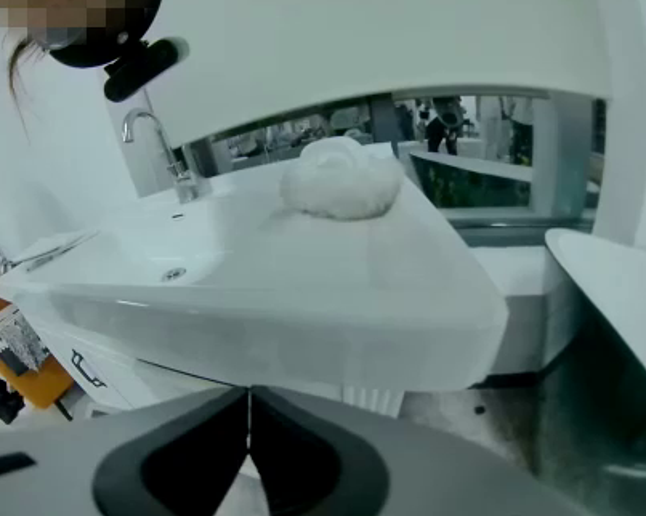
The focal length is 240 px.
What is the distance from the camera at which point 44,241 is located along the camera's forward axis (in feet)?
1.338

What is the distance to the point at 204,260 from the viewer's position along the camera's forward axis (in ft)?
1.764

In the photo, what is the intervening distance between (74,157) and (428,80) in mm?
1239

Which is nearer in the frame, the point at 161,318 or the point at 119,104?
the point at 161,318

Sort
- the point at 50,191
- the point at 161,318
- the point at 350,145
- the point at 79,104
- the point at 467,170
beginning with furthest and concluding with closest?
1. the point at 467,170
2. the point at 50,191
3. the point at 79,104
4. the point at 350,145
5. the point at 161,318

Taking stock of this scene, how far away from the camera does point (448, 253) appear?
14.9 cm

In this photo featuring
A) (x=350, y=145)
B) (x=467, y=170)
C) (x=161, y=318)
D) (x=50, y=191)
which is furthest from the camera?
(x=467, y=170)

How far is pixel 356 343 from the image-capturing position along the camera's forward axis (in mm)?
104

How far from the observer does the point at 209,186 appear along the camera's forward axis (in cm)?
57.3

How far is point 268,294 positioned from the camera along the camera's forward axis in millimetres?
120

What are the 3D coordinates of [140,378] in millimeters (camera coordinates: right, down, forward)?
(-291, 207, 297)

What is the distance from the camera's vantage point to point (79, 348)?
32.3cm

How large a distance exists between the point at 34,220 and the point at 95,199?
82.9 cm

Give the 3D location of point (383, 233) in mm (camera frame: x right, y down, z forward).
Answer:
(56, -23, 229)

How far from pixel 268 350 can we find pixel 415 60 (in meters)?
0.766

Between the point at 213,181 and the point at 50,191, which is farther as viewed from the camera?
the point at 50,191

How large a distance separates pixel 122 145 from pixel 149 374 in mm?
746

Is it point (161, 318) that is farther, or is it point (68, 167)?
point (68, 167)

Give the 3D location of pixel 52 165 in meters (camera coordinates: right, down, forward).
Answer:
(-1.158, -0.441, 0.602)

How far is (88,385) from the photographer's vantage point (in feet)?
1.515

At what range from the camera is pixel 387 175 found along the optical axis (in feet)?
0.904

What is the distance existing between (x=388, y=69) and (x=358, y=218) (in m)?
0.556

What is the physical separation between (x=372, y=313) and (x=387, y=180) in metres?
0.210
